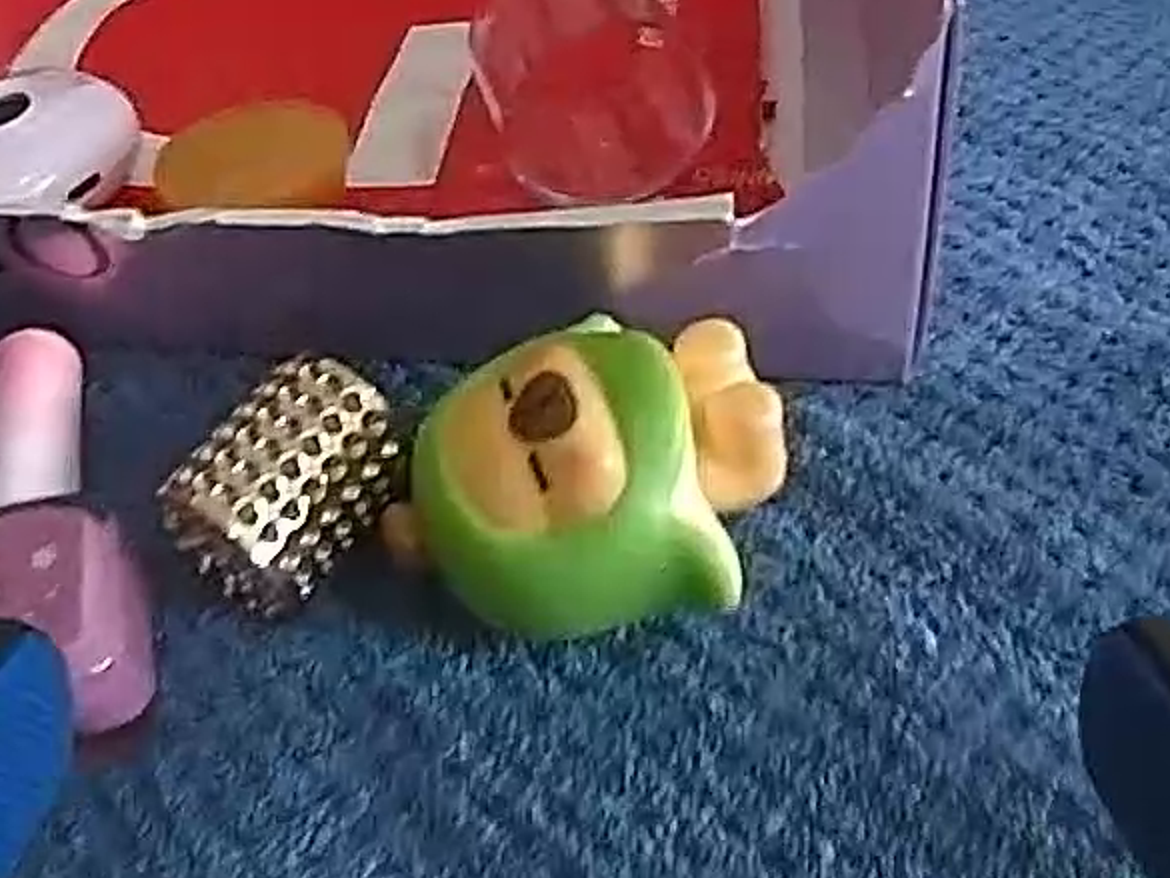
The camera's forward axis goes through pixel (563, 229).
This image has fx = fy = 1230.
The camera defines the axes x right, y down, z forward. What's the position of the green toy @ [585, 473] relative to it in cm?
(0.2, 2.3, 14.5)
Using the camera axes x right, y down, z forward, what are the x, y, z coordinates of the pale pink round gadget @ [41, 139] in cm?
(-10.4, -2.7, 22.4)
